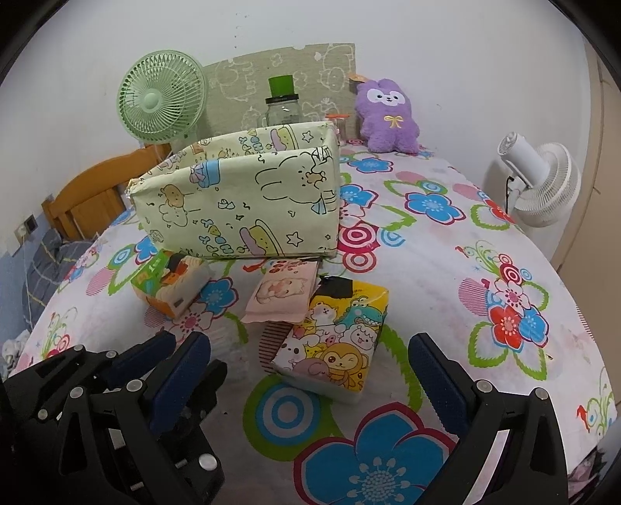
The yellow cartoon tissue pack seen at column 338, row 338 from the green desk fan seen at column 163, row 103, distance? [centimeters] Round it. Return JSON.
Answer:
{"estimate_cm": 50}
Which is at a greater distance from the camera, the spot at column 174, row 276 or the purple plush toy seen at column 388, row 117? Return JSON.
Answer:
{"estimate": "purple plush toy seen at column 388, row 117"}
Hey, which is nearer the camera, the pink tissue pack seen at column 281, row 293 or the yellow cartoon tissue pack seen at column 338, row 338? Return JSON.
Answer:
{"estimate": "yellow cartoon tissue pack"}
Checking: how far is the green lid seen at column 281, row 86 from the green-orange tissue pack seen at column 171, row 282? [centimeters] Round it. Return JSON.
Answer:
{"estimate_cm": 44}
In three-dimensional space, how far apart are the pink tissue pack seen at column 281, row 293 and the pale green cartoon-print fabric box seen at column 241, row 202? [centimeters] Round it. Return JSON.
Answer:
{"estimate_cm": 8}
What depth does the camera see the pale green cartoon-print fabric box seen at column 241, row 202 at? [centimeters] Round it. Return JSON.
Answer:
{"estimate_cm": 18}
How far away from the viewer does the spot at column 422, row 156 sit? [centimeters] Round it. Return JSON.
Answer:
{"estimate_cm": 43}
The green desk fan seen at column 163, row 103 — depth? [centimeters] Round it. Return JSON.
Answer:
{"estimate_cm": 32}
